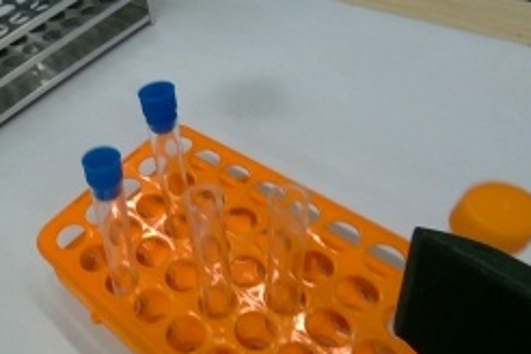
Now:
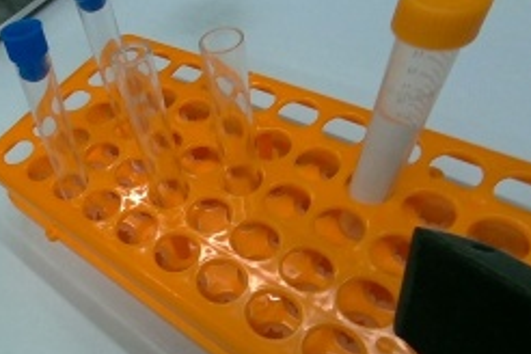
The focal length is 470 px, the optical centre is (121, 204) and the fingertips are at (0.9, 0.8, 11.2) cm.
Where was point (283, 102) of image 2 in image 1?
[329, 220]
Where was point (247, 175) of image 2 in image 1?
[291, 294]
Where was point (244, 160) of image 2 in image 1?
[290, 281]
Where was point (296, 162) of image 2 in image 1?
[338, 288]
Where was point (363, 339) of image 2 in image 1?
out of view
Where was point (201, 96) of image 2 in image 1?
[250, 202]
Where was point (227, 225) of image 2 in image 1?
[271, 341]
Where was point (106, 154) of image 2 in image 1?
[156, 248]
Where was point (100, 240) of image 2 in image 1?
[149, 342]
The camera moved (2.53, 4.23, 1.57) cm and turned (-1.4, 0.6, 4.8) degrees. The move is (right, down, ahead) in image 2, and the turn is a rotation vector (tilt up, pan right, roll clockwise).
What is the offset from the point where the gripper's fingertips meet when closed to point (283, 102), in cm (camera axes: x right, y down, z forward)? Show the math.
Same point in image 1: (329, 220)
Lens distortion: small
With the camera's turn undone = (329, 220) rotated by (1.4, -0.6, -4.8) degrees = (323, 191)
Parallax in y = 191 − 102 = 89 px
Pixels from centre = 191 − 204 = -13 px
Depth = (focal length × move down − pixels from centre × move ahead) ÷ parallax = (470 × 4.23 − (-13) × 1.57) ÷ 89 = (1988.1 − (-20.41)) ÷ 89 = 2008.51 ÷ 89 = 22.6 cm
Right of the camera = (x − centre x) × depth ÷ focal length = (283 − 121) × 22.6 ÷ 470 = 7.8 cm
Down from the camera = (y − centre y) × depth ÷ focal length = (102 − 204) × 22.6 ÷ 470 = -4.9 cm
Offset = (right, down, depth) − fingertips = (7.8, -4.9, 22.6) − (0.9, 0.8, 11.2) = (6.9, -5.7, 11.4) cm
Between the fingers? no
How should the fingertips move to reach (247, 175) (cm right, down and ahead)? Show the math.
Same point in image 1: (291, 294)
Lens distortion: small
With the camera's turn undone = (291, 294) rotated by (1.4, -0.6, -4.8) degrees = (291, 268)
Parallax in y = 268 − 175 = 93 px
Pixels from centre = 268 − 204 = 64 px
Depth = (focal length × move down − pixels from centre × move ahead) ÷ parallax = (470 × 4.23 − 64 × 1.57) ÷ 93 = (1988.1 − 100.48) ÷ 93 = 1887.62 ÷ 93 = 20.3 cm
Right of the camera = (x − centre x) × depth ÷ focal length = (247 − 121) × 20.3 ÷ 470 = 5.4 cm
Down from the camera = (y − centre y) × depth ÷ focal length = (175 − 204) × 20.3 ÷ 470 = -1.3 cm
Offset = (right, down, depth) − fingertips = (5.4, -1.3, 20.3) − (0.9, 0.8, 11.2) = (4.5, -2.1, 9.1) cm
Between the fingers? no
